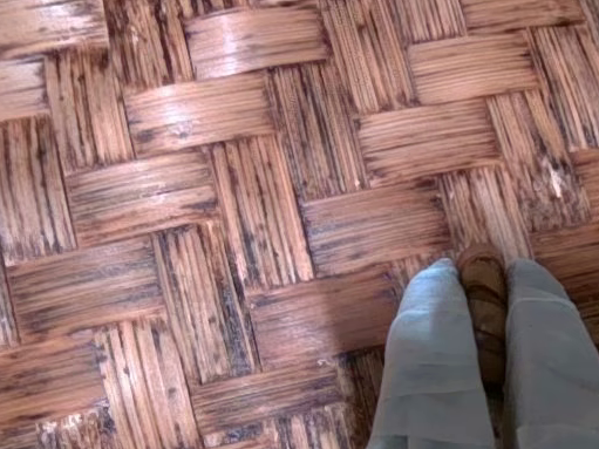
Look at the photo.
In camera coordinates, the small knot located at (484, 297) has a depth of 13 cm.
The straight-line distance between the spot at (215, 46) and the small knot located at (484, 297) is 7 cm.
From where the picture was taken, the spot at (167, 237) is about 14 cm away.
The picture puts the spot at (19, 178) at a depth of 14 cm.
